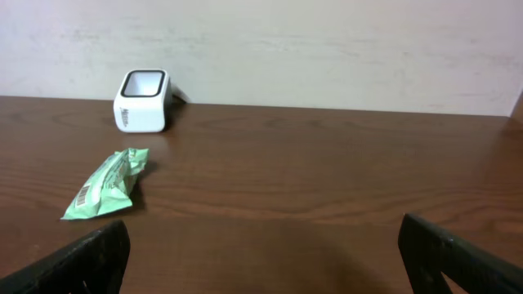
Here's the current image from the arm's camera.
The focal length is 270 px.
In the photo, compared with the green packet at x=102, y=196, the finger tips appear lower.
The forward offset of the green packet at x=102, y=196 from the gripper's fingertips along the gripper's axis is 0.174 metres.
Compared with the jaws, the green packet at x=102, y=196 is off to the left.
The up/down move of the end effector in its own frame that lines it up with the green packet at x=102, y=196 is 0.104 metres down.
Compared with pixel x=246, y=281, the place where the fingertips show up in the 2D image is higher.
